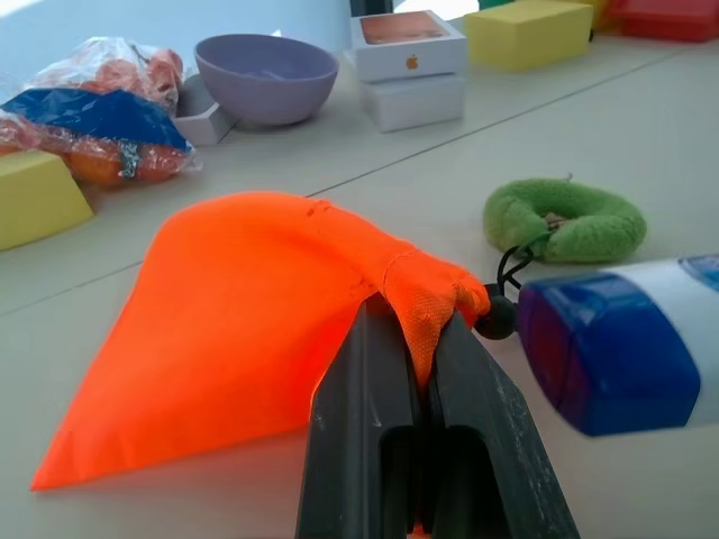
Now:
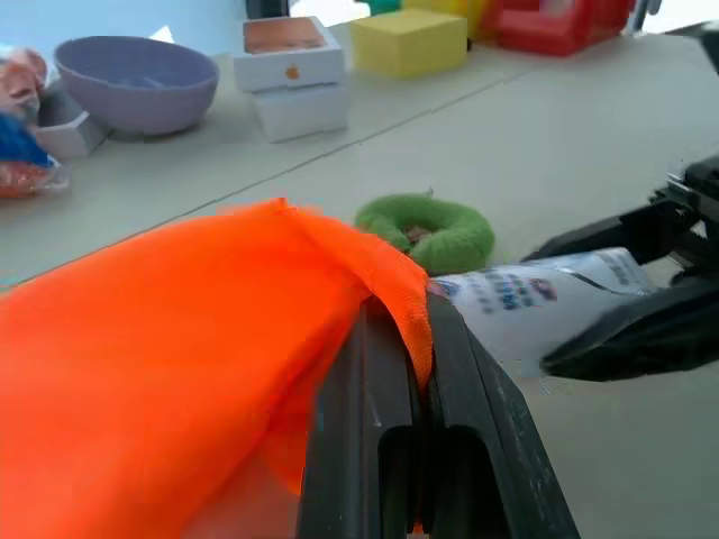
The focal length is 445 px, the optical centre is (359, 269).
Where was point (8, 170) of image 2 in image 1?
[154, 153]
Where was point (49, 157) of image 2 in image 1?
[188, 143]
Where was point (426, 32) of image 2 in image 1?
[547, 20]
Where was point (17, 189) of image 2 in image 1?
[161, 170]
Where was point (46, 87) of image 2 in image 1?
[182, 82]
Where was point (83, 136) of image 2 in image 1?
[213, 126]
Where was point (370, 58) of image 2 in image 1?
[483, 51]
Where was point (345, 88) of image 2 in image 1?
[465, 77]
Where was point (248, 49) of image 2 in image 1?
[370, 41]
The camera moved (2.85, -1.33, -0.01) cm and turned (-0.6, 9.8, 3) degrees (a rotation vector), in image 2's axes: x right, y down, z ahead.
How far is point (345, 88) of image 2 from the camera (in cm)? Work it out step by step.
In image 1: (465, 77)
Lens distortion: small
Without the rotation = (465, 77) rotated by (0.6, -9.8, -3) degrees = (377, 73)
Disparity in x = 377 − 345 = 32 px
Pixels from centre = 377 − 359 = 18 px
Depth = (focal length × move right − pixels from centre × move ahead) / disparity = (445 × 2.85 − 18 × (-0.01)) / 32 = (1268.25 − (-0.18)) / 32 = 1268.43 / 32 = 39.6 cm
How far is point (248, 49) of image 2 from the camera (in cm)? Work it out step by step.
In image 1: (370, 41)
Lens distortion: small
Without the rotation = (370, 41) rotated by (0.6, -9.8, -3) degrees = (281, 34)
Disparity in x = 281 − 248 = 33 px
Pixels from centre = 281 − 359 = -78 px
Depth = (focal length × move right − pixels from centre × move ahead) / disparity = (445 × 2.85 − (-78) × (-0.01)) / 33 = (1268.25 − 0.78) / 33 = 1267.47 / 33 = 38.4 cm
